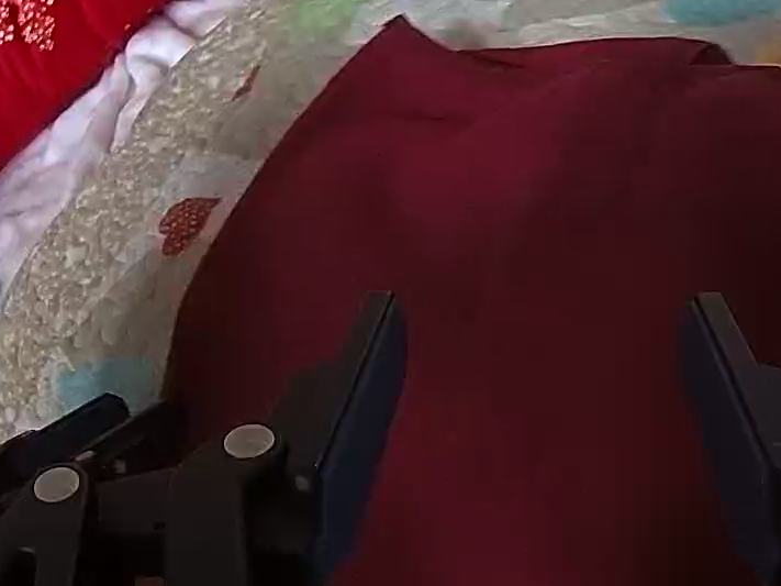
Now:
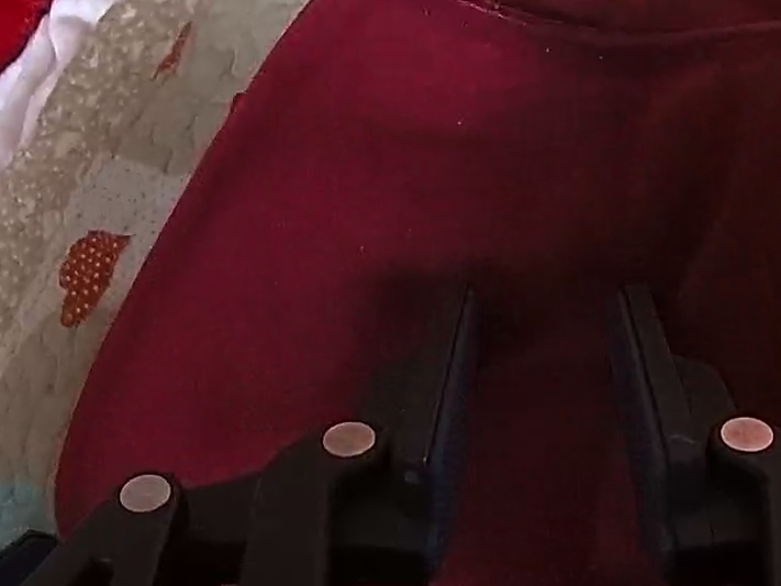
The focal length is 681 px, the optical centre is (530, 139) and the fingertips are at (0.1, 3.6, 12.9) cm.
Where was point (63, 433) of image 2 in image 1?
[164, 320]
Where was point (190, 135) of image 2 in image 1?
[264, 137]
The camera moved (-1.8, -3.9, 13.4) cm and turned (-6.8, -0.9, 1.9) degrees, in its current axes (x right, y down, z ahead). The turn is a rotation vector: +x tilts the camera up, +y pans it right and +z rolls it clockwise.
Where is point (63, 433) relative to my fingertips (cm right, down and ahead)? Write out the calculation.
Match in image 1: (164, 320)
Lens distortion: too large to triangulate
Depth ≈ 17.3 cm
Right of the camera ≈ -15.7 cm
Down from the camera ≈ 9.9 cm
From the fingertips = (right, down, depth) - fingertips = (-15.7, 9.9, 17.3) - (0.1, 3.6, 12.9) = (-15.8, 6.3, 4.4) cm
Between the fingers? no
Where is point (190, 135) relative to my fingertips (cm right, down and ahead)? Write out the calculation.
Match in image 1: (264, 137)
Lens distortion: too large to triangulate
Depth ≈ 23.3 cm
Right of the camera ≈ -12.8 cm
Down from the camera ≈ -0.2 cm
From the fingertips = (right, down, depth) - fingertips = (-12.8, -0.2, 23.3) - (0.1, 3.6, 12.9) = (-12.9, -3.8, 10.4) cm
Between the fingers? no
